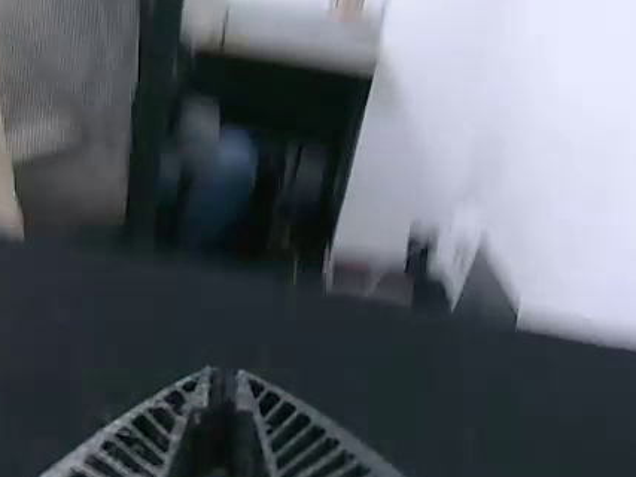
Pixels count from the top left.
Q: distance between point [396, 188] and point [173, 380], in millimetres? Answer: 1434 millimeters
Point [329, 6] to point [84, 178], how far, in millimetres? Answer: 934 millimeters
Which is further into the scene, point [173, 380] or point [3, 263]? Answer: Point [3, 263]
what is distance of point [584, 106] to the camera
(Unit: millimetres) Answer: 1084 millimeters
